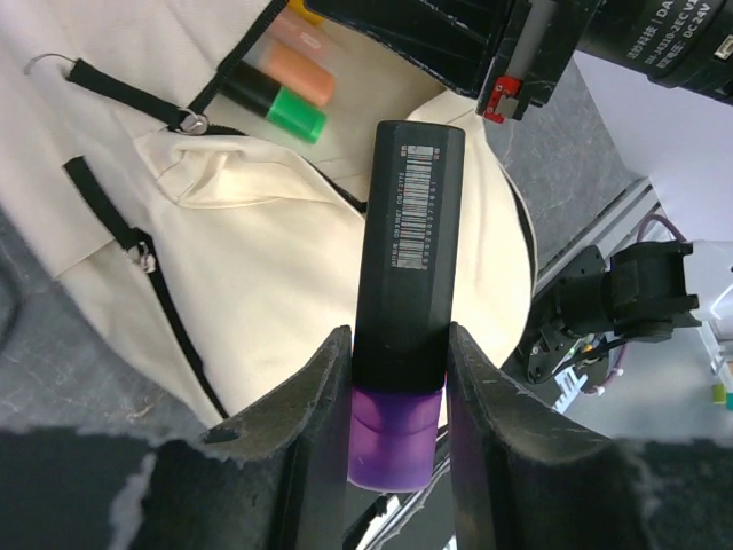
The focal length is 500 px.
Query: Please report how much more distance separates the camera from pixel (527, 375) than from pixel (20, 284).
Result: From the camera, pixel (527, 375) is more distant than pixel (20, 284) by 18 centimetres.
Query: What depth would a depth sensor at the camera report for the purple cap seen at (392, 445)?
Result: The distance from the camera to the purple cap seen at (392, 445) is 13 centimetres.
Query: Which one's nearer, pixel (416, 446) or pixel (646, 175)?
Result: Between pixel (416, 446) and pixel (646, 175), the one more in the foreground is pixel (416, 446).
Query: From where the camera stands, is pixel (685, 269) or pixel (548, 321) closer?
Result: Of pixel (685, 269) and pixel (548, 321), nearest the camera position is pixel (685, 269).
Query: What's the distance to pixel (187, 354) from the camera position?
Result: Seen from the camera, pixel (187, 354) lies at a depth of 25 centimetres.
